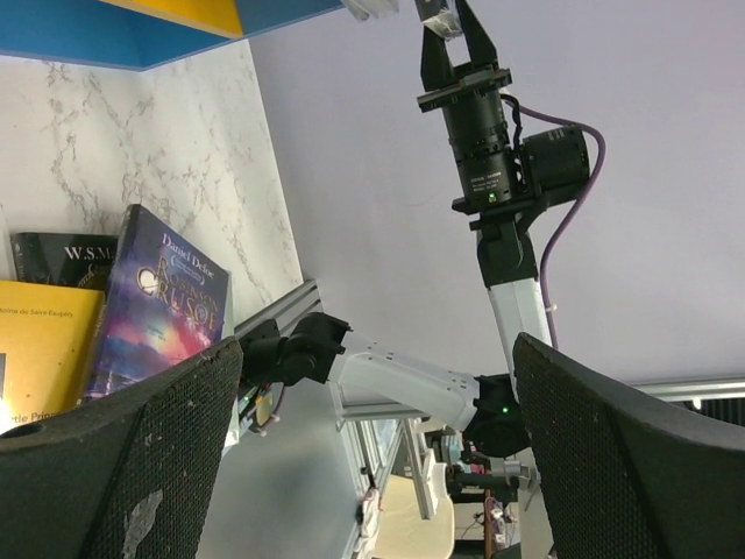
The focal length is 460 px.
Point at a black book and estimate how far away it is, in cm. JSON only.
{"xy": [55, 259], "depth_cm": 37.5}
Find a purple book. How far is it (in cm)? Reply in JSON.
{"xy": [164, 313], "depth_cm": 42.8}
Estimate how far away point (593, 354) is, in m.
0.82
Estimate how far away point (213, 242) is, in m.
0.62
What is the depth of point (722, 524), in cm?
5.9
